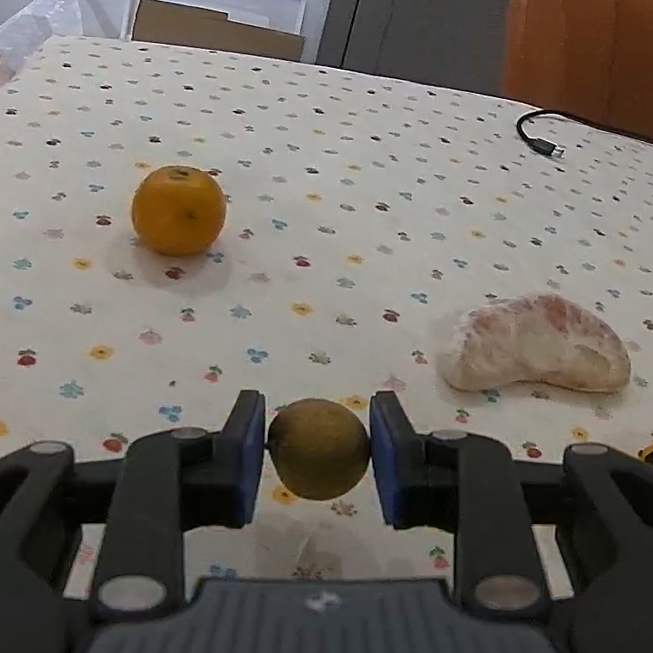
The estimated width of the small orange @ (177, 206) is 0.04 meters.
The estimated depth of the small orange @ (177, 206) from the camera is 0.25 meters.
